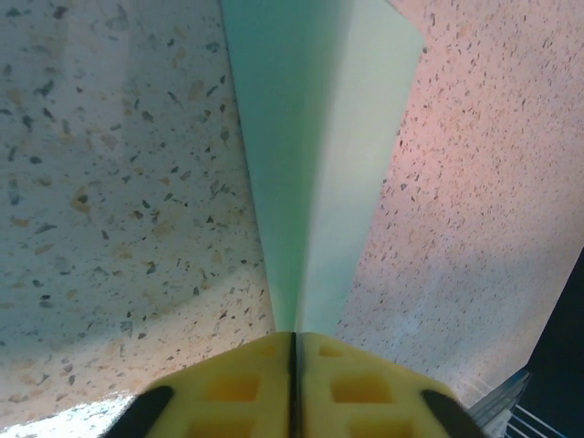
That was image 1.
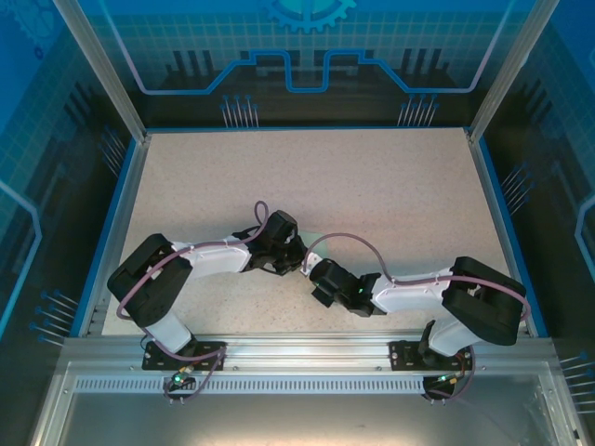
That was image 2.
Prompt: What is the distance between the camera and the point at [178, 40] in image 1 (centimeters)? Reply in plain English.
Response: The point at [178, 40] in image 1 sits 8.0cm from the camera.

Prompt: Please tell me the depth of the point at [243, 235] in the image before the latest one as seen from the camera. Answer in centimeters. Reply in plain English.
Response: From the lens, the point at [243, 235] in the image before the latest one is about 11.1cm away.

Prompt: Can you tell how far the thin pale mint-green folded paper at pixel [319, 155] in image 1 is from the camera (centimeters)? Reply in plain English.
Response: The camera is separated from the thin pale mint-green folded paper at pixel [319, 155] in image 1 by 11.7cm.

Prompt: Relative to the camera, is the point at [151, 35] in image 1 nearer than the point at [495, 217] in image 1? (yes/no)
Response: yes

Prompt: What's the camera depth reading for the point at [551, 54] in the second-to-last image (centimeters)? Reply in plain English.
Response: The point at [551, 54] in the second-to-last image has a depth from the camera of 20.7cm.

